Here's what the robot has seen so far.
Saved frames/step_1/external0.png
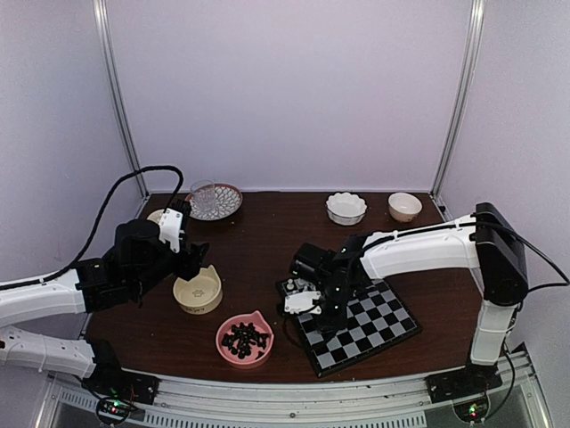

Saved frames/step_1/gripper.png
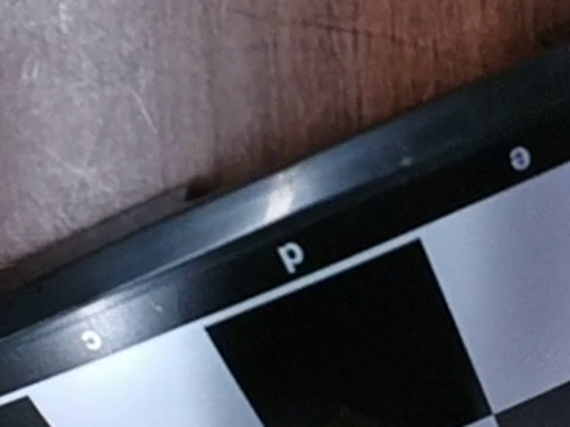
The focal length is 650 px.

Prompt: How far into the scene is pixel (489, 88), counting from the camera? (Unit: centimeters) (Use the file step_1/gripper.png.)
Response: About 7.5cm from the camera.

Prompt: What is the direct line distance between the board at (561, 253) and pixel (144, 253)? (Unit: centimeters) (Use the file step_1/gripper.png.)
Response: I get 5.5cm.

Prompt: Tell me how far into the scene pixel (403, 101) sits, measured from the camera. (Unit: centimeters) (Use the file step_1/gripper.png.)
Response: It's about 9.2cm away.

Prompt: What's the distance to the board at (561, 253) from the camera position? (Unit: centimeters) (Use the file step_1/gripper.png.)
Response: Somewhere near 8.1cm.

